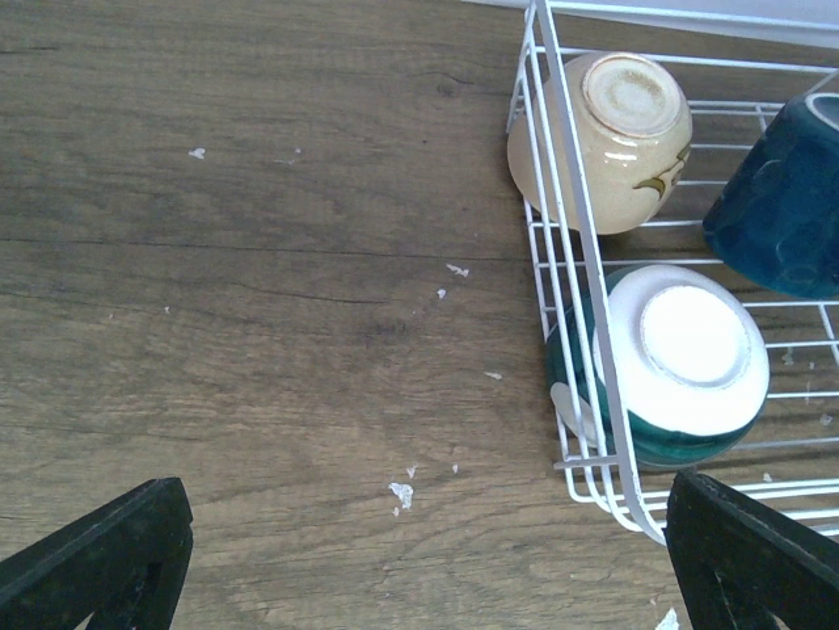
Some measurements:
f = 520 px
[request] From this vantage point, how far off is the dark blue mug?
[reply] 11.2 inches
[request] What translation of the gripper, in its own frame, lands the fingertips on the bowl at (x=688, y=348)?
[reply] 5.0 inches right, 1.7 inches down, 5.7 inches forward
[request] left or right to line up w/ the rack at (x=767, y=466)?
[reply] Right
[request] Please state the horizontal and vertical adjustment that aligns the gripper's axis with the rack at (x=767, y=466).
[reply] 8.4 inches right, 5.7 inches down
